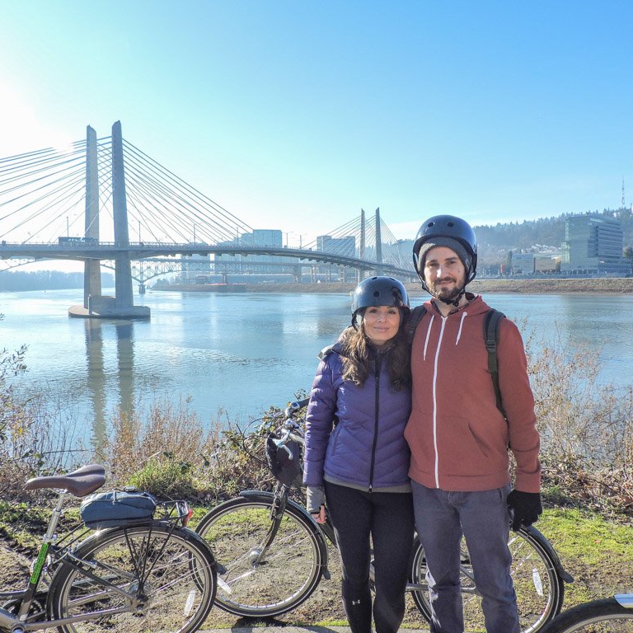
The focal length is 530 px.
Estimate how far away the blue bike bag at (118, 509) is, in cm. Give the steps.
Endpoints: (79, 514), (155, 500)
Physical span ~ 28.5 cm
Apparent span = sqrt((155 - 79)**2 + (514 - 500)**2) = 77 px
Depth = focal length * physical span / apparent span = 530 * 28.5 / 77 = 196.2 cm
